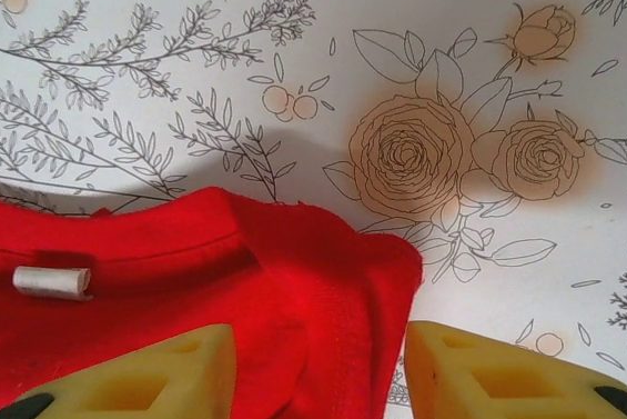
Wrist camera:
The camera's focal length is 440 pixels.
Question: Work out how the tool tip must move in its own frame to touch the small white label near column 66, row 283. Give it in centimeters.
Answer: Left by 8.5 cm, down by 2.2 cm, forward by 4.8 cm.

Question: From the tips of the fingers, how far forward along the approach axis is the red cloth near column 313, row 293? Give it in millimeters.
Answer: 32 mm.

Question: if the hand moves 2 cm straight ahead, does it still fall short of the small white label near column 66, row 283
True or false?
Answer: True.

